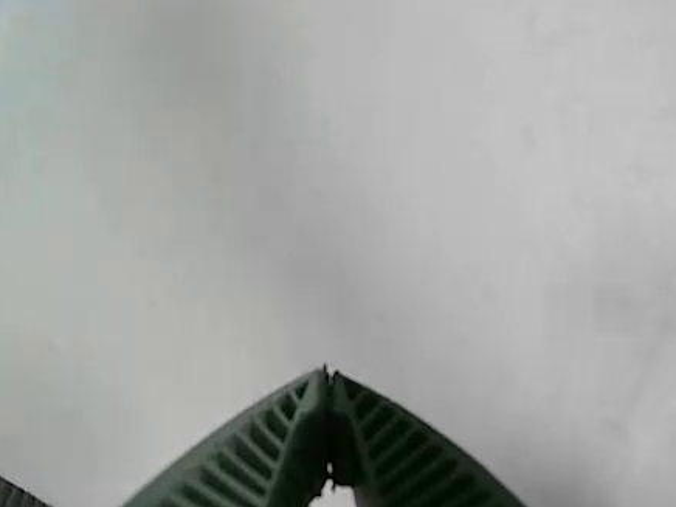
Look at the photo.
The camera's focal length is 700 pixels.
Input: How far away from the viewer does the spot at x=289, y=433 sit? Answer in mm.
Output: The depth is 110 mm.
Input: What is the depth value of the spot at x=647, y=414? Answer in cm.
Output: The spot at x=647, y=414 sits about 26.3 cm away.
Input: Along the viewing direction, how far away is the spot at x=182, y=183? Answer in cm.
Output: 32.4 cm, roughly.
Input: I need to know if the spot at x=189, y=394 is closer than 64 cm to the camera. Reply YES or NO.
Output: YES.
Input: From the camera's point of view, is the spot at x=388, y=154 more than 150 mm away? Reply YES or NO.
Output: YES.
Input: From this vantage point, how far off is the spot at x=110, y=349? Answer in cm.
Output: 33.3 cm, roughly.
